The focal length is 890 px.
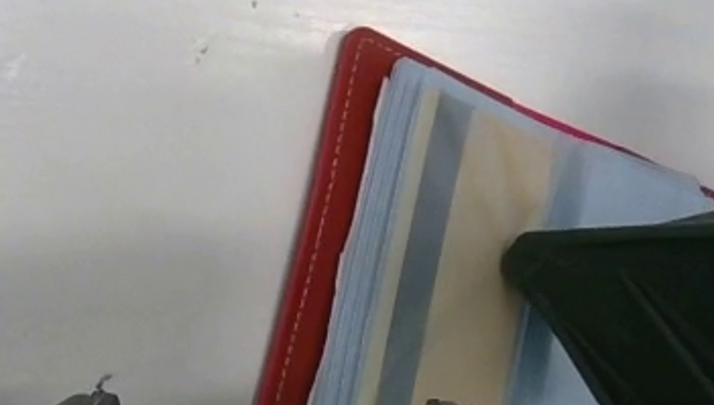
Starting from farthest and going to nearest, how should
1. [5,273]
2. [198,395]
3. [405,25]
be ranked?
[405,25] → [198,395] → [5,273]

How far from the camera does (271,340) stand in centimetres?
21.3

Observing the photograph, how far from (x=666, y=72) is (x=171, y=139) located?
173mm

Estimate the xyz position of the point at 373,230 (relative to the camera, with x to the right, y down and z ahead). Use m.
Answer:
(0.004, 0.008, 0.227)

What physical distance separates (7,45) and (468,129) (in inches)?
4.68

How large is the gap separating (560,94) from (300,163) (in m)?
0.092

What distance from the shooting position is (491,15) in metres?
0.253

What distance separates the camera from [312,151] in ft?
0.721

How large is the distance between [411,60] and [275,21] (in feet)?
0.131

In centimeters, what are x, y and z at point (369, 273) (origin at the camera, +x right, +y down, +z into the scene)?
(0.3, 1.8, 22.6)

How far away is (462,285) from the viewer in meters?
0.240

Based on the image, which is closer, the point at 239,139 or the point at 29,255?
the point at 29,255

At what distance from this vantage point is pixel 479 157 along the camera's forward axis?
0.796 feet

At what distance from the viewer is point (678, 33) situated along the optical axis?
29.9 cm

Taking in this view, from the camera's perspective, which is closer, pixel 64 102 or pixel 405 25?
pixel 64 102

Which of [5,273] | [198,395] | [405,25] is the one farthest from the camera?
[405,25]

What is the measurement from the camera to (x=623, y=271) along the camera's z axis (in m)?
0.219

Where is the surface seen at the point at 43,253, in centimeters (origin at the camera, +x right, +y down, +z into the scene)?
(-6.6, 1.1, 18.2)

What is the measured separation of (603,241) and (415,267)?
0.154ft

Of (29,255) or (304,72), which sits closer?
(29,255)

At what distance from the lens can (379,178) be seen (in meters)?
0.229

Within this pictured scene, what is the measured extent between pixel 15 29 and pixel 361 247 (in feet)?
0.315

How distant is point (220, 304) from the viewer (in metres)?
0.205
